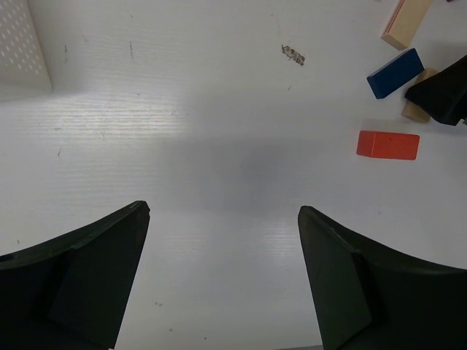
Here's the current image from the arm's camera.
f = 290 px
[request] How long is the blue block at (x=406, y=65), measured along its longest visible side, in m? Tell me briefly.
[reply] Tip to tip, the blue block at (x=406, y=65) measures about 0.063 metres.
